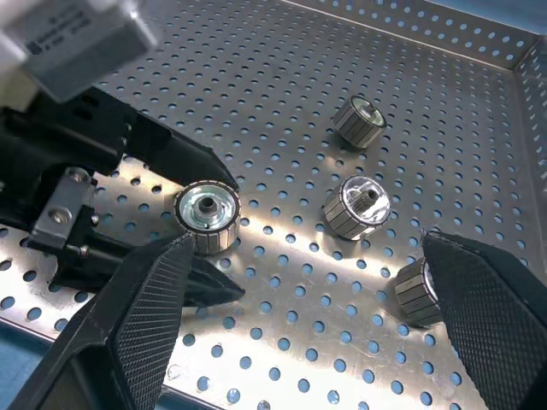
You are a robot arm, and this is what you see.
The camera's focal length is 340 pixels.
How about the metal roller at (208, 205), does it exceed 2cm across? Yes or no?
yes
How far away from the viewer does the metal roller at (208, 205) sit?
7.7in
